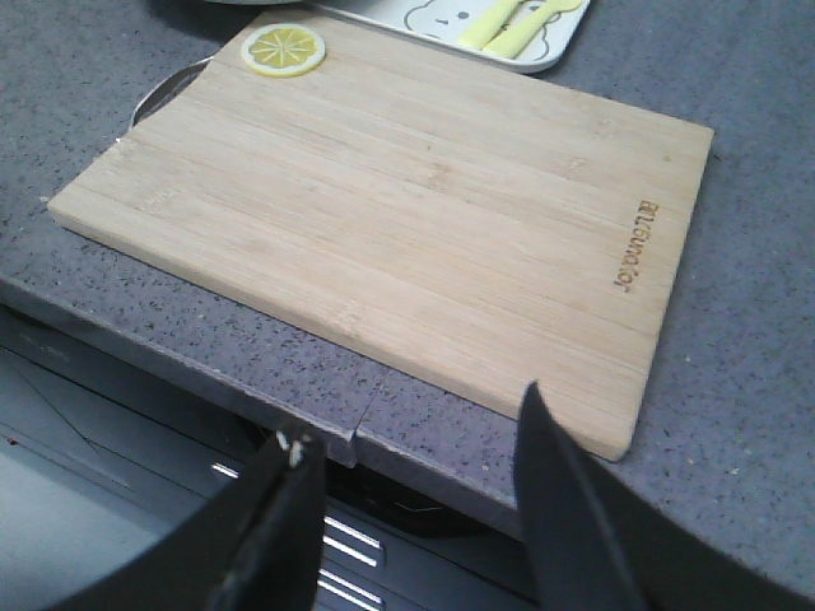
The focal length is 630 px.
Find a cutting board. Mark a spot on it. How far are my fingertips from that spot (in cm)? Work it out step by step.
Where the fingertips would meet: pixel (419, 462), depth ≈ 11.7 cm
Cutting board: pixel (467, 222), depth ≈ 34.9 cm
Forward = object depth − fingertip depth = 34.9 − 11.7 = 23.2 cm
Right of the fingertips ≈ 3.3 cm
Down from the fingertips ≈ -7.0 cm
Straight-line distance = √(forward² + right² + down²) = √(23.2² + 3.3² + (-7.0)²) = 24.5 cm
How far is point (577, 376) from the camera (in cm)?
29.4
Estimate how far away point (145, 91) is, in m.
0.43
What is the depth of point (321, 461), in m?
0.11
